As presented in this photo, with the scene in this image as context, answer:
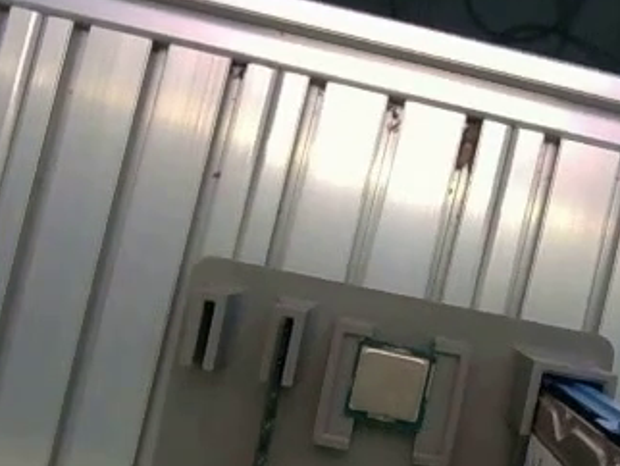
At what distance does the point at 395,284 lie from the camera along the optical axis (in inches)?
14.69

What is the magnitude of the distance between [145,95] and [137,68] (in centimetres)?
1.3

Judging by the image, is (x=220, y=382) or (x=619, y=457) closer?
(x=619, y=457)

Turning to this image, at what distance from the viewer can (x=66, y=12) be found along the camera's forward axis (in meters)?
0.395

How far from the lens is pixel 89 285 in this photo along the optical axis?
388mm

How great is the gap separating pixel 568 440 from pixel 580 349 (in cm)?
9.8

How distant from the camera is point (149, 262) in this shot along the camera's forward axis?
1.265 feet

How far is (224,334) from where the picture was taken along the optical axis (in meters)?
0.357

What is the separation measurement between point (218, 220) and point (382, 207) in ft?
0.263

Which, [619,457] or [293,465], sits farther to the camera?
[293,465]

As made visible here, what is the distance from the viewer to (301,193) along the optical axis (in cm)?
38.0

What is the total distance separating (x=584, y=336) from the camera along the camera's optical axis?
1.171 feet

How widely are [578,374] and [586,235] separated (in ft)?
0.250

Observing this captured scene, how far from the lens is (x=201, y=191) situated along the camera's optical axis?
38.9 centimetres

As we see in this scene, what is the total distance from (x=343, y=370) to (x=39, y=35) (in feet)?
0.732

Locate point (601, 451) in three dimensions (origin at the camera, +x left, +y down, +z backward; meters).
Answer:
(-0.092, 0.070, -0.231)

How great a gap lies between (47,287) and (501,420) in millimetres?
229

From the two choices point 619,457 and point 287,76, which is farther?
point 287,76

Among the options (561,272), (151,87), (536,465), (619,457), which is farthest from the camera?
(151,87)

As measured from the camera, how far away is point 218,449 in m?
0.370

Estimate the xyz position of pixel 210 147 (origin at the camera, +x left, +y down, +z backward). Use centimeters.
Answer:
(4.8, -4.2, -38.8)

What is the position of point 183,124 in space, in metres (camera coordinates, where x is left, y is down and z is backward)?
(0.061, -0.053, -0.387)

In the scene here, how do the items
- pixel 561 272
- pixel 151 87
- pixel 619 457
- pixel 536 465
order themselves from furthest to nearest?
pixel 151 87 → pixel 561 272 → pixel 536 465 → pixel 619 457
